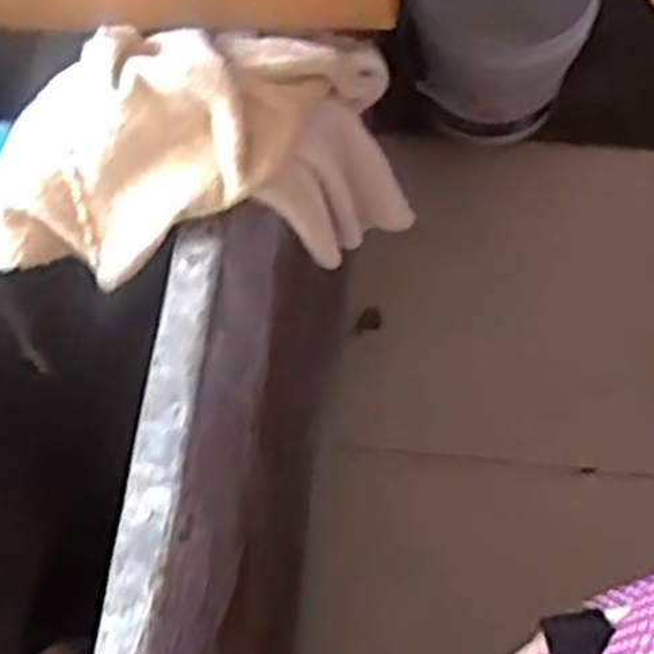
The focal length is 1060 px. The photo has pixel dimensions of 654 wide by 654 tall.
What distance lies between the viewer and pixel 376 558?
144.9 cm

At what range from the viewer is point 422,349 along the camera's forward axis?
159.1 cm

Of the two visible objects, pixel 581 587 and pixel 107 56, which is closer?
pixel 107 56

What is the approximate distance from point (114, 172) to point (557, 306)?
1.178m

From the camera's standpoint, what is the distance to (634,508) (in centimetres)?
147.9

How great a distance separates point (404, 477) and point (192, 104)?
1010 millimetres

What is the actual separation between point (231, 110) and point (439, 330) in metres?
1.097

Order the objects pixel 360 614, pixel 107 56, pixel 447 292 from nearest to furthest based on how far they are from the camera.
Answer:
pixel 107 56 < pixel 360 614 < pixel 447 292

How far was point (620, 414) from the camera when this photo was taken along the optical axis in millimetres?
1536

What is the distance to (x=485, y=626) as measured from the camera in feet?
4.718

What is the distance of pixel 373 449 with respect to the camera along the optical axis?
1.483 metres

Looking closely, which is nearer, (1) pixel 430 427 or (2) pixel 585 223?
(1) pixel 430 427

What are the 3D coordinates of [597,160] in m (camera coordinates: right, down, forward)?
(0.437, -0.270, 1.726)

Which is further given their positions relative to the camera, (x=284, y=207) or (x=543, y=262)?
(x=543, y=262)

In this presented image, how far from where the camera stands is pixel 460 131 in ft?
5.573

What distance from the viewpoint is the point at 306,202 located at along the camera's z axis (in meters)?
0.595

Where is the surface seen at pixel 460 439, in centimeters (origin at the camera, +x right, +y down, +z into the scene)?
(18.6, 15.8, 151.2)

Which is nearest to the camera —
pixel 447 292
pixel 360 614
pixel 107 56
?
pixel 107 56

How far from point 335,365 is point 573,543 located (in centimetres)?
40.9

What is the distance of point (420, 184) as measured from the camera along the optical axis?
1710 mm

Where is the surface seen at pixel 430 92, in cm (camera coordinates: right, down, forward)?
(15.7, -35.6, 160.9)

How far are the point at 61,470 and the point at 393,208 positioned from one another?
0.493m

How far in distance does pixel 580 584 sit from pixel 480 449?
22.0cm
